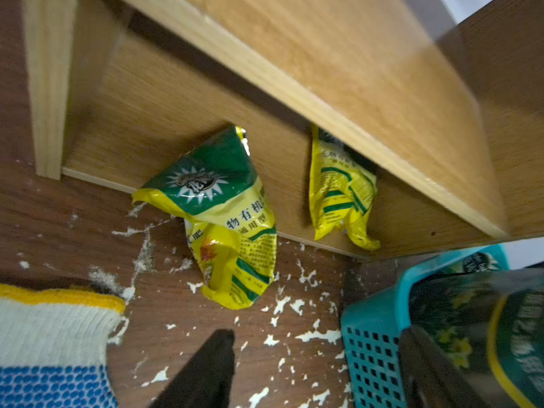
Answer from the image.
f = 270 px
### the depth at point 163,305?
8.4 in

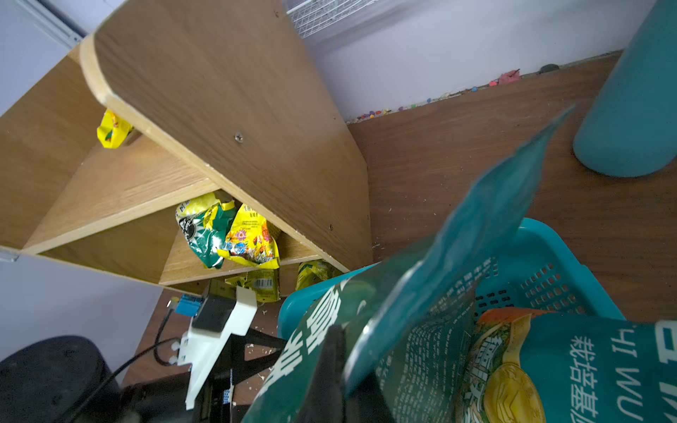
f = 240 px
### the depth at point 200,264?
14.3 in

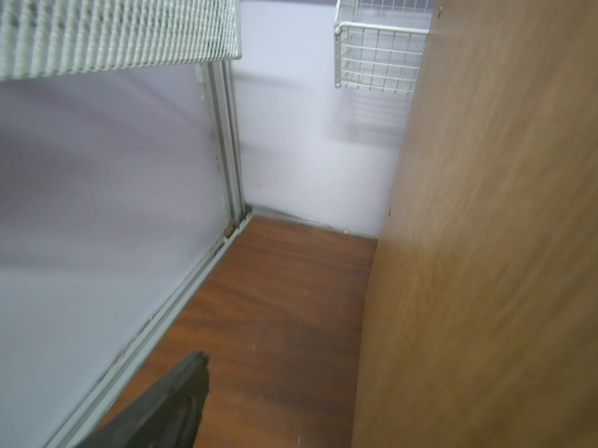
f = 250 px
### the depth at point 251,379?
11.0 in

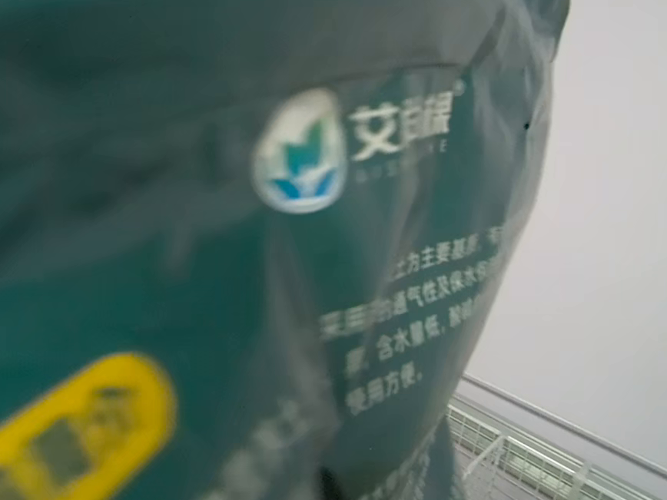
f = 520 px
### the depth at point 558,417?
20.1 in

